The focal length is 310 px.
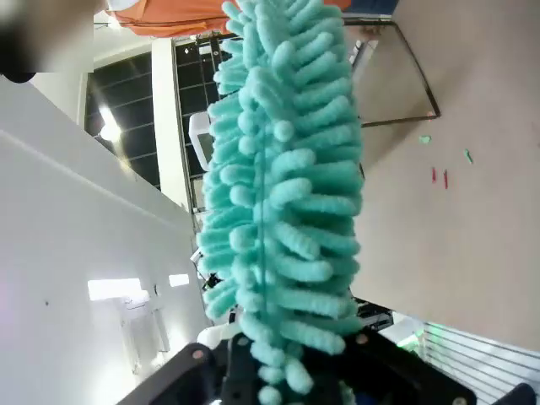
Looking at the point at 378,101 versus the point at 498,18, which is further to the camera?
the point at 378,101

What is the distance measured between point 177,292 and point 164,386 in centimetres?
455.7

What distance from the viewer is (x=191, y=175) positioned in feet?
19.263

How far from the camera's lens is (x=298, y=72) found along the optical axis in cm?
10.7

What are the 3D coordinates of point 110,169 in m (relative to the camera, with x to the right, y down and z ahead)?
(-1.727, -0.423, 2.948)

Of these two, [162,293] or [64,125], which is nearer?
[64,125]

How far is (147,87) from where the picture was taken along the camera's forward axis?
5.820 metres

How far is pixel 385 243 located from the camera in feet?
2.479

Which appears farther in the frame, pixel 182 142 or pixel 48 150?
pixel 182 142

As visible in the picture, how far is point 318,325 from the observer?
0.327 feet

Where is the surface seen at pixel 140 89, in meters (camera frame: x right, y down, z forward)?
(-2.793, -2.572, 5.788)

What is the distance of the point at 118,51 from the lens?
5.567 metres

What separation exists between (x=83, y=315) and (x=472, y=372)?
245.6 cm

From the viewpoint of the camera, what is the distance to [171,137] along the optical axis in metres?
5.725

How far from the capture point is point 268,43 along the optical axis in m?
0.107

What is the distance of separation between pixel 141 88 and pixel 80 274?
5.019 metres

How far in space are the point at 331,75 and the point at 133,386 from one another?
3.086m

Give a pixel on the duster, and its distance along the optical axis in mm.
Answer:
(283, 194), 100 mm
